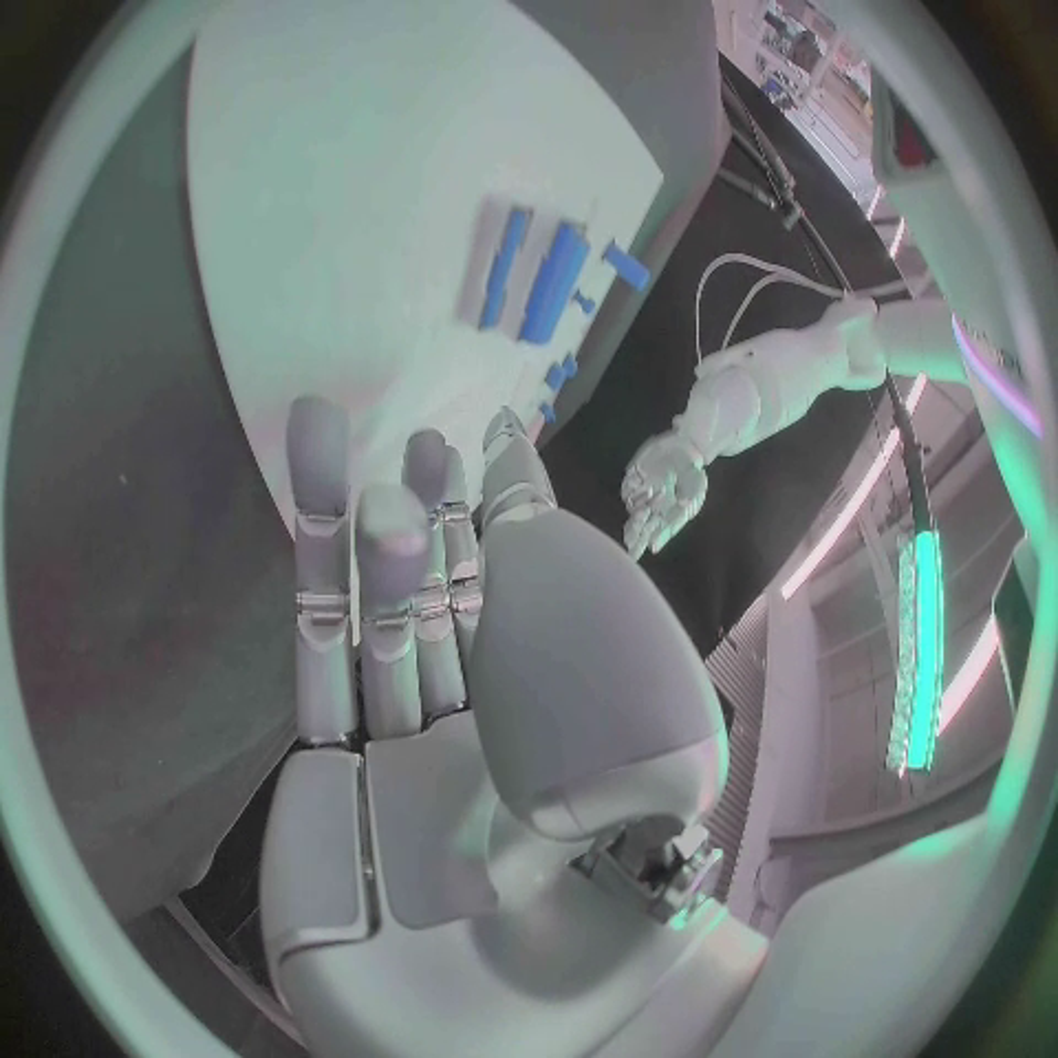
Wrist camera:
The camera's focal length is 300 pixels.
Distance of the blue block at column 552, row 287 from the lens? 14.2 cm
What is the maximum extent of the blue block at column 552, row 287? 6.0 cm
